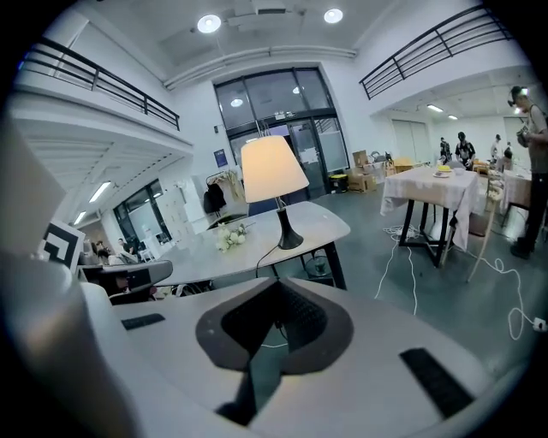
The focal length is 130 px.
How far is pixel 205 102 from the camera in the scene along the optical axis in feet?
9.025

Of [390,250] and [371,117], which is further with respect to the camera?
[371,117]

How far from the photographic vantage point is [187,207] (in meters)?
3.078

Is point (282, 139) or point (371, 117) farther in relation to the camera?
point (371, 117)

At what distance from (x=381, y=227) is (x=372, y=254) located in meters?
0.605

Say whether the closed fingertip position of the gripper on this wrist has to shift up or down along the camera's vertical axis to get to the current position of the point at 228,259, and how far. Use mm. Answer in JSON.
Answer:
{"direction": "down", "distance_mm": 129}

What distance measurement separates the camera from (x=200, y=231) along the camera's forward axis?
3234mm

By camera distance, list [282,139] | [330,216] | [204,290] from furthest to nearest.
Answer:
[204,290] > [330,216] > [282,139]

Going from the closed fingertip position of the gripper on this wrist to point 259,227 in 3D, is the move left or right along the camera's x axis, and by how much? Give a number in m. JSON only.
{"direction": "left", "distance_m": 0.097}

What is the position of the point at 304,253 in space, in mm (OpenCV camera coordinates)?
(92, 134, 432)

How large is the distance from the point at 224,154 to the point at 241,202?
1.420 m

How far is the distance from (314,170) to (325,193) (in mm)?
813

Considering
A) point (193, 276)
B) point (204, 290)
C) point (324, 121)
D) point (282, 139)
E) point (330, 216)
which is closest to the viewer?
point (282, 139)

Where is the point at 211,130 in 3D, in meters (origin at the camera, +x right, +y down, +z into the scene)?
(-1.825, -2.349, 3.000)

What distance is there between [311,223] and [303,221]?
6.4 centimetres

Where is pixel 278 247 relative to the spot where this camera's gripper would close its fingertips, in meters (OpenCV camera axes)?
(0.011, 0.070, 0.372)

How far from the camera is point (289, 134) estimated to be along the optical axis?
3454 mm

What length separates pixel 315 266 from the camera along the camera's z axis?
1.104 metres

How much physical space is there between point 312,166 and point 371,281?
3.511m

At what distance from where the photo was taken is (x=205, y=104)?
9.087 ft

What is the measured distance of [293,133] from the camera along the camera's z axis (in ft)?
11.336

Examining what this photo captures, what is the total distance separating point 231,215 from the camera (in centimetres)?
247.5

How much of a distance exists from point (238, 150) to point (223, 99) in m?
1.784

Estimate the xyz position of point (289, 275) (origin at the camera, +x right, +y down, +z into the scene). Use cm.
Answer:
(12.8, 63.7, 129.4)

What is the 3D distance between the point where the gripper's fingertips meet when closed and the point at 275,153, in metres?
0.321

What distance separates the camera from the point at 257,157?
0.343 metres

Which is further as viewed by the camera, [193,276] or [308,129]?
[308,129]
